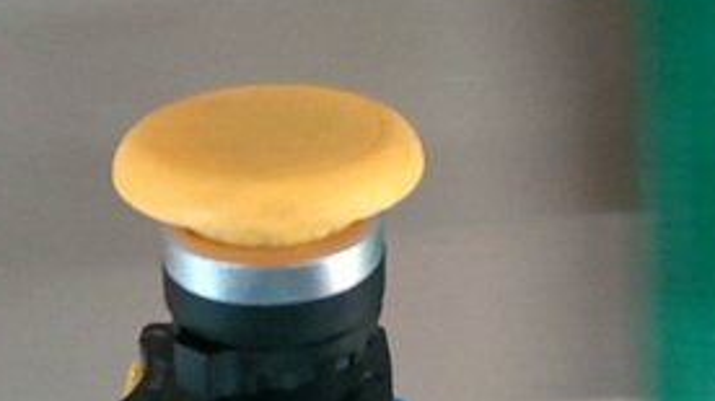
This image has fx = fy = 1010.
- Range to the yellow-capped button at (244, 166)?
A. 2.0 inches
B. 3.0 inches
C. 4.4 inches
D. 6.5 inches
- C
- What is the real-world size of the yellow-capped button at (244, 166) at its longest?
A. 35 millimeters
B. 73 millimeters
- A
